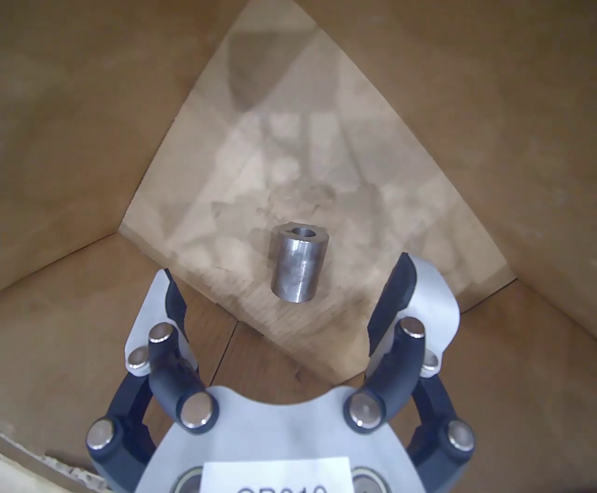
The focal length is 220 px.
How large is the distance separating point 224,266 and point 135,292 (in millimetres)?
71

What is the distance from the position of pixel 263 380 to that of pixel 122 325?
122 mm

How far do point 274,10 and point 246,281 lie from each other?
20.3cm

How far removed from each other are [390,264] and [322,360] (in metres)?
0.13

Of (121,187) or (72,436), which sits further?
(121,187)

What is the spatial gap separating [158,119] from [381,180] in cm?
16.2

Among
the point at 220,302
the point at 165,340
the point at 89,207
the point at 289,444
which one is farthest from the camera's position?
the point at 220,302

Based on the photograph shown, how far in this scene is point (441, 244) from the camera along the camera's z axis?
0.18 m

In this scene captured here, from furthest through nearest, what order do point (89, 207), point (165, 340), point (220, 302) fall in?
point (220, 302) > point (89, 207) > point (165, 340)

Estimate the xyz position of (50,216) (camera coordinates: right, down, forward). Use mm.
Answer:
(-142, -18, 124)

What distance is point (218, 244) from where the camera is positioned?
0.20 metres

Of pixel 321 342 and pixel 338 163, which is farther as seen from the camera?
pixel 321 342

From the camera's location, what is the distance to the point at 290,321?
0.750ft

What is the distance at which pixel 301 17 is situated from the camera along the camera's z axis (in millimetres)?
127

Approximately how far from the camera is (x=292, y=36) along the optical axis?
0.13 meters

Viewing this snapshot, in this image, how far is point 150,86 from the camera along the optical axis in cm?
12.0

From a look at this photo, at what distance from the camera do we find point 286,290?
163mm

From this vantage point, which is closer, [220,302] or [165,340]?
[165,340]

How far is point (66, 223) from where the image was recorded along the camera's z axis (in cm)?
13.9

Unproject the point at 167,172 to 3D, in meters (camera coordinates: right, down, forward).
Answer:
(-0.100, -0.059, 0.178)

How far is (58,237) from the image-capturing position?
0.460ft

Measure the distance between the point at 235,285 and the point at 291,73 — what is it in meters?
0.18

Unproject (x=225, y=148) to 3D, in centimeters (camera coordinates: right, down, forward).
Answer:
(-4.9, -7.3, 16.6)
